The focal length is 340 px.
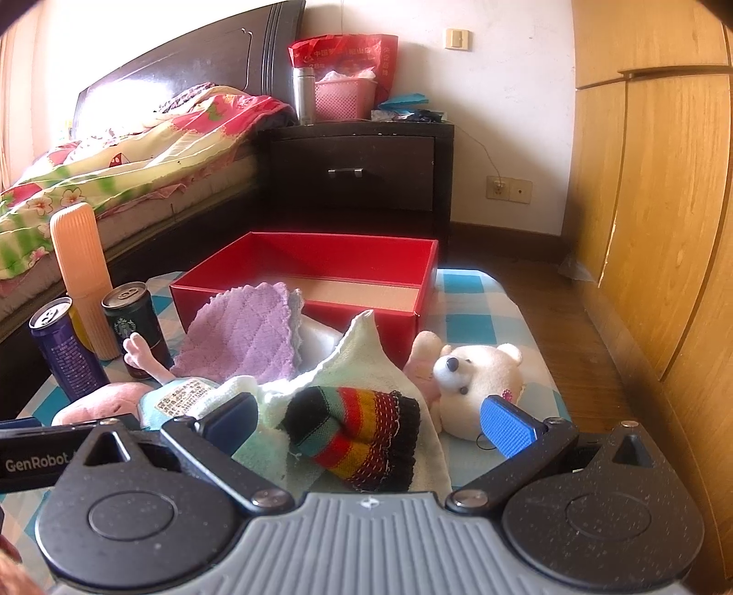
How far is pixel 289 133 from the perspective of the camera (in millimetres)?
788

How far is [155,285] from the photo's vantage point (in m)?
0.479

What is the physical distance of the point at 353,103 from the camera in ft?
2.843

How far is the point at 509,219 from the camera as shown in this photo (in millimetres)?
1140

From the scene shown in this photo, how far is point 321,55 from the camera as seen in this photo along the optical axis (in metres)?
0.879

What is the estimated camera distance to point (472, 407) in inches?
9.01

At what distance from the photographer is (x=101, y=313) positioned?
29.1 cm

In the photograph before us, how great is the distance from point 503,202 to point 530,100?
39.6 centimetres

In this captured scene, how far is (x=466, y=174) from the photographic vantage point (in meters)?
1.094

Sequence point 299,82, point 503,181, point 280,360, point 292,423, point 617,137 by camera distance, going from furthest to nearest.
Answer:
point 503,181, point 299,82, point 617,137, point 280,360, point 292,423

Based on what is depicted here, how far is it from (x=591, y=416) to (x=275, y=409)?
649 millimetres

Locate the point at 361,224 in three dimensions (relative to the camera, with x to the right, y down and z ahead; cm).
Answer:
(-2.0, -24.9, 88.1)

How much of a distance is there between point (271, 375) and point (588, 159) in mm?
1061

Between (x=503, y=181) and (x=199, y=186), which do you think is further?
(x=503, y=181)

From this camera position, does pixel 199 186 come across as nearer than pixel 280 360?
No

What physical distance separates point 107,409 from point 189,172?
59.2 centimetres

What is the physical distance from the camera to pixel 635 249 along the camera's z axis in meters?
0.575

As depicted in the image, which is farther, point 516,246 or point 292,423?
point 516,246

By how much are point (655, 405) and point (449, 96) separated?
1.081 meters

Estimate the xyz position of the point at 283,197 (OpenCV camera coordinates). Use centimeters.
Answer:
(-23.6, -33.4, 88.4)

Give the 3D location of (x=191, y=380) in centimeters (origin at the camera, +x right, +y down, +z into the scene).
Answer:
(-12.0, 4.2, 20.7)

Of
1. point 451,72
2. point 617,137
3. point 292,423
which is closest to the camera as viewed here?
point 292,423

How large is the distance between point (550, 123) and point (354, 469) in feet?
4.051
